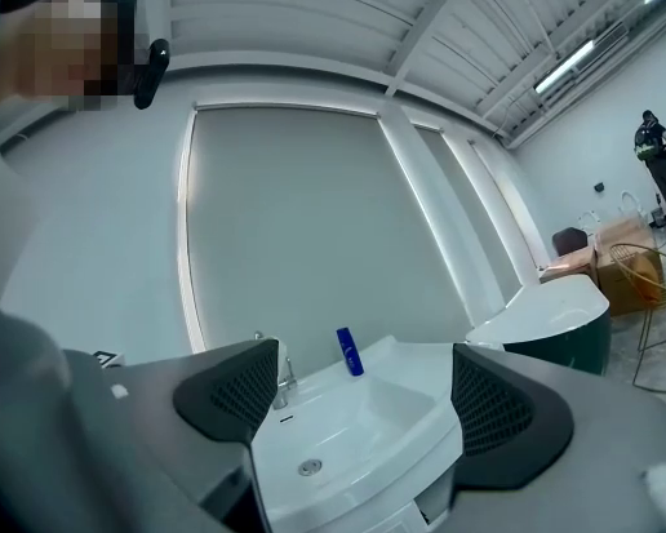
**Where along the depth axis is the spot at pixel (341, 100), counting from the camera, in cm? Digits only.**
133.2

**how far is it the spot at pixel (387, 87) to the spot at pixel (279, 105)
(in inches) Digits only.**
41.5

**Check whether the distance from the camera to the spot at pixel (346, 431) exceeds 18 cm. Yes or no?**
Yes.

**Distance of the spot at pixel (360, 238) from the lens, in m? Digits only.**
1.124

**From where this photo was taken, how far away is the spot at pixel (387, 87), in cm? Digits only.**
137.8

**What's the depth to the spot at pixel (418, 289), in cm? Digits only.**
115.0

